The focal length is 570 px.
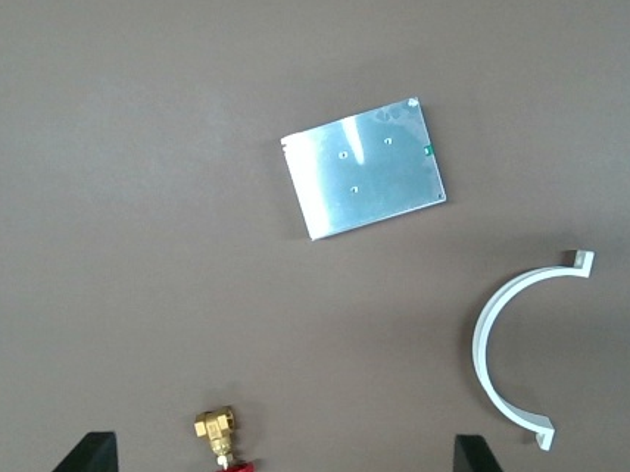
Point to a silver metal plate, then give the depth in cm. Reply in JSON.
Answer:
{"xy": [364, 165], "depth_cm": 52.3}

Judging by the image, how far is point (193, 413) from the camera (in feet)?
1.93

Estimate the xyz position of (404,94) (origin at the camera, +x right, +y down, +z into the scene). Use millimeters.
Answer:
(86, -136, 554)

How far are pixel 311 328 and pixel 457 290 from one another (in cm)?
15.1

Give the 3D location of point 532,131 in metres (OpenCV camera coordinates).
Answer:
(0.210, -0.101, 0.550)

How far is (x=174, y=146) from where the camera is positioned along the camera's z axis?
22.40 inches

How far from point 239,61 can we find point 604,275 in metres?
0.42

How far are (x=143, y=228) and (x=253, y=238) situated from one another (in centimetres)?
11.2

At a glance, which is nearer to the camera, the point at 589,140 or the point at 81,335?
the point at 589,140

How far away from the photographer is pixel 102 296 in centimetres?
58.4

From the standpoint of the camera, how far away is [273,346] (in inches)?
22.82

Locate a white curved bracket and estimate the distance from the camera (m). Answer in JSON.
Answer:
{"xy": [482, 344], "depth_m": 0.544}

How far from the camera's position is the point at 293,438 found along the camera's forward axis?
586 millimetres

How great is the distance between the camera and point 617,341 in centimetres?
56.0

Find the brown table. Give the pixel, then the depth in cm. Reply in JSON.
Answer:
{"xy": [66, 112], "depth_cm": 57.2}

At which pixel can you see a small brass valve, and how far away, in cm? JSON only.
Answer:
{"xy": [220, 433], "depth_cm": 56.7}

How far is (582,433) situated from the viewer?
0.57 meters

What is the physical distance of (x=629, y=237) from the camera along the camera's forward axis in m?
0.55

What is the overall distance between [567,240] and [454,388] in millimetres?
186
